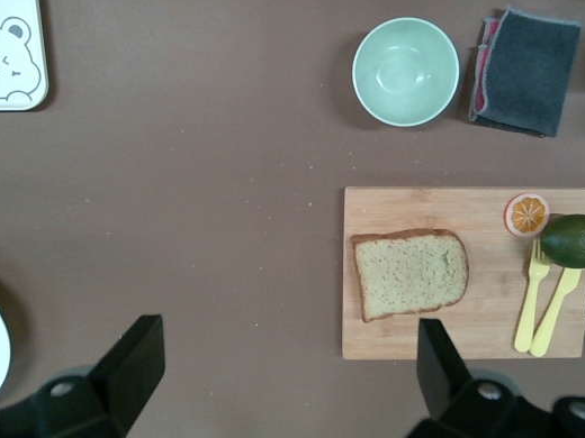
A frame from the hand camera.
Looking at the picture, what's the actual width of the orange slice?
approximately 5.8 centimeters
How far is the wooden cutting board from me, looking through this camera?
approximately 58.2 centimeters
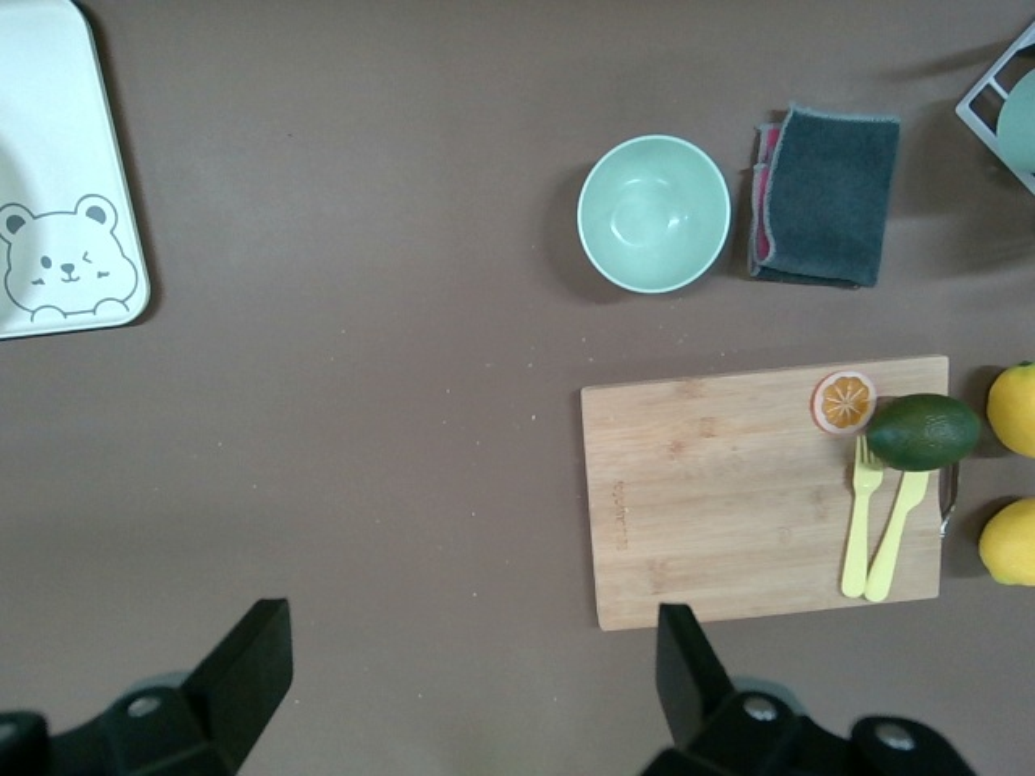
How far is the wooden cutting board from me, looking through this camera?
approximately 57.2 centimeters
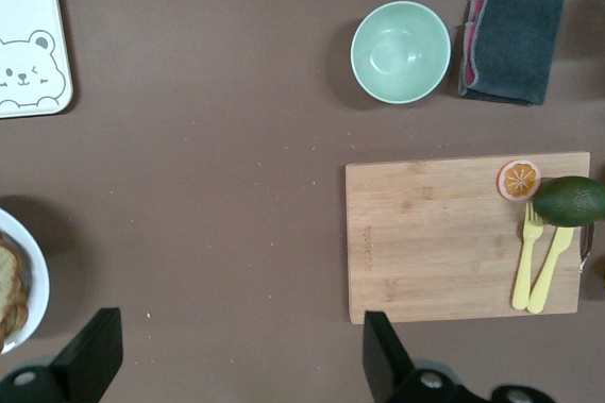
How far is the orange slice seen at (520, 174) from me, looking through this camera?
approximately 55.2 centimeters
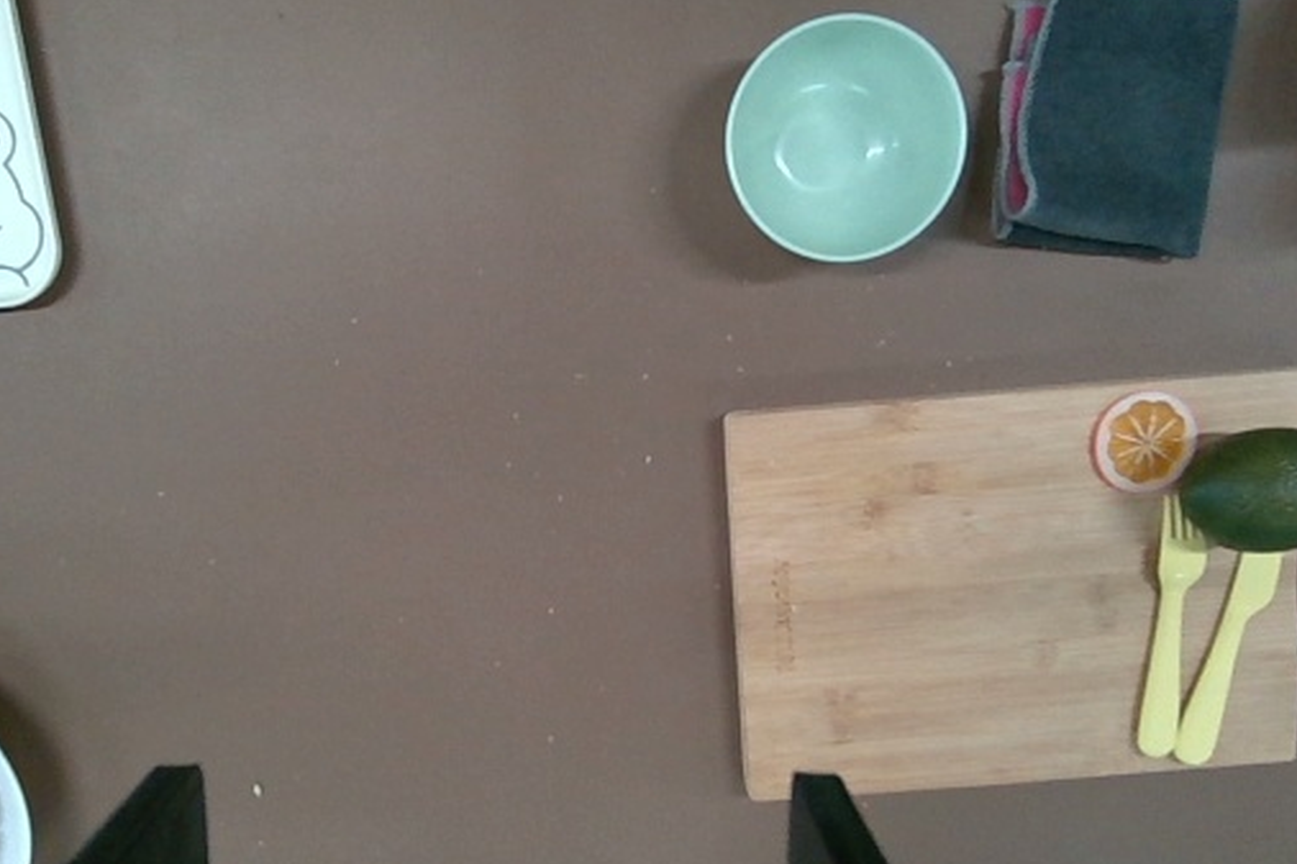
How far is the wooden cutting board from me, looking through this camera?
approximately 57.1 centimeters
